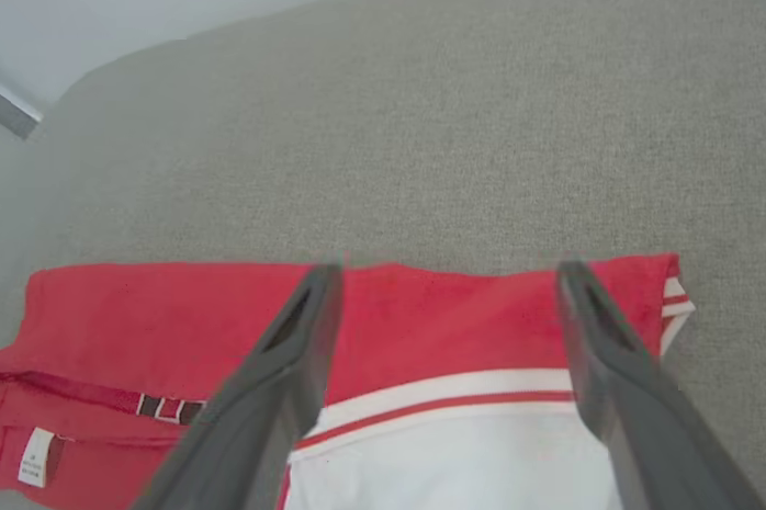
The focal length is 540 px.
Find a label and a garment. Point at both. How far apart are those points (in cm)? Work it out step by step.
Label: pixel (35, 452), depth ≈ 30.9 cm
Garment: pixel (450, 479), depth ≈ 20.7 cm
Difference in the image plane ≈ 24.8 cm
Depth difference = 30.9 - 20.7 = 10.2 cm
Total distance = sqrt(difference in the image plane^2 + depth difference^2) = sqrt(24.8^2 + 10.2^2) = 26.8 cm
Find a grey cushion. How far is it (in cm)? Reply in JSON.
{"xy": [694, 82], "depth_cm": 26.4}
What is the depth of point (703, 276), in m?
0.22
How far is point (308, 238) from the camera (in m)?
0.31
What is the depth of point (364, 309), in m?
0.25
